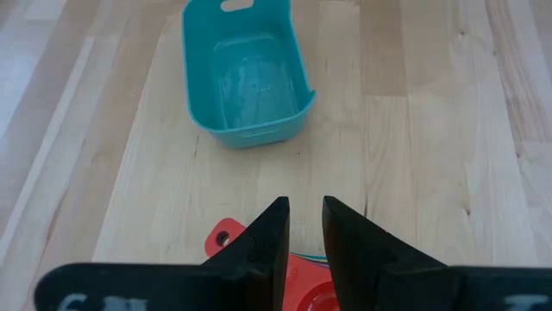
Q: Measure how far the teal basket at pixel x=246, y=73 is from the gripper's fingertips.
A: 9.0 in.
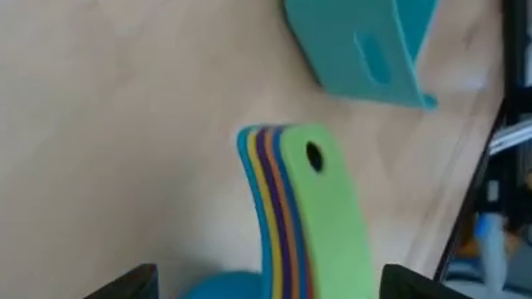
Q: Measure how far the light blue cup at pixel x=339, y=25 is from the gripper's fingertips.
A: 5.7 in.
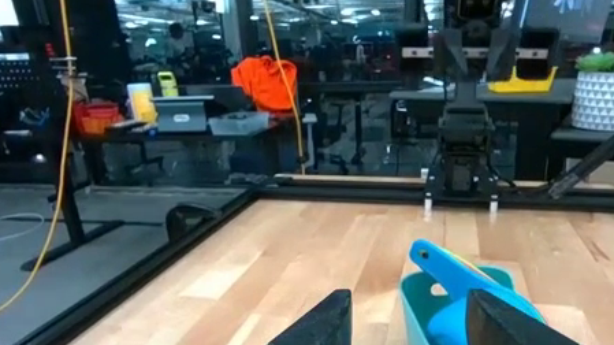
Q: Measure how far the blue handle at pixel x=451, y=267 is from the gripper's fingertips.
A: 9.7 in.
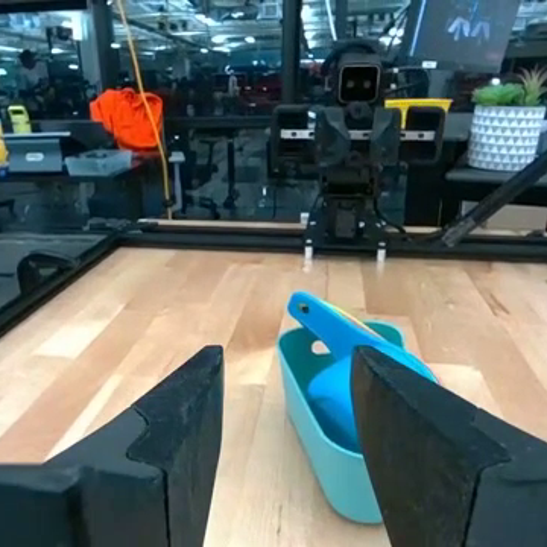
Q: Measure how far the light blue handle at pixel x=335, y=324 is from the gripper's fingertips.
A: 9.7 in.
